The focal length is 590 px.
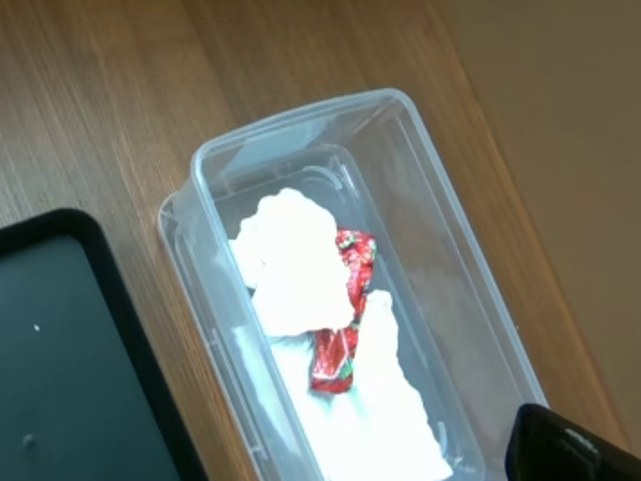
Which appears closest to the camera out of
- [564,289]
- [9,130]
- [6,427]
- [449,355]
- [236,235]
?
[6,427]

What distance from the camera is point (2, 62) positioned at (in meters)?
0.409

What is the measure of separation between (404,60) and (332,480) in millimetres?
398

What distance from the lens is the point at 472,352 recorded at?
19.34 inches

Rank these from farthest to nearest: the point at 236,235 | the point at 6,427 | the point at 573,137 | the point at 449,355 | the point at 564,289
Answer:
the point at 564,289 > the point at 573,137 > the point at 449,355 > the point at 236,235 > the point at 6,427

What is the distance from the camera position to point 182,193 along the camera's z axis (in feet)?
1.394

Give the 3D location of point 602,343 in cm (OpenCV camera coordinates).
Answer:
(26.8, 9.9, 61.2)

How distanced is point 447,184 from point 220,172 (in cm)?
16.8

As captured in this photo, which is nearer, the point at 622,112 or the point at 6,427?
the point at 6,427

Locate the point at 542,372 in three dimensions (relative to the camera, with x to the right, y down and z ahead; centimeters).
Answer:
(20.7, 12.4, 59.2)

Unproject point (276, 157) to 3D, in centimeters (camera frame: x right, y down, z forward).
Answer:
(-3.6, -6.6, 46.5)

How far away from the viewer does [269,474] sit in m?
0.440

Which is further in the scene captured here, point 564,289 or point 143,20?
point 564,289

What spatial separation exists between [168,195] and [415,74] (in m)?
0.292

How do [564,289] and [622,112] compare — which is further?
[564,289]

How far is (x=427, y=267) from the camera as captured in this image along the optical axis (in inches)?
19.71

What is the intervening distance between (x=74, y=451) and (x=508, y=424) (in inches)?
12.85

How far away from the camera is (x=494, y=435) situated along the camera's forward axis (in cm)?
50.5

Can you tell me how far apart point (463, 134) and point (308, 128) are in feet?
0.782

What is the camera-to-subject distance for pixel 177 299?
43.6cm

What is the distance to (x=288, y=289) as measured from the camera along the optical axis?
441mm

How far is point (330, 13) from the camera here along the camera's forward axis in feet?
1.871

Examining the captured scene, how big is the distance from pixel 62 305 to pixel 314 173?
23.7 centimetres
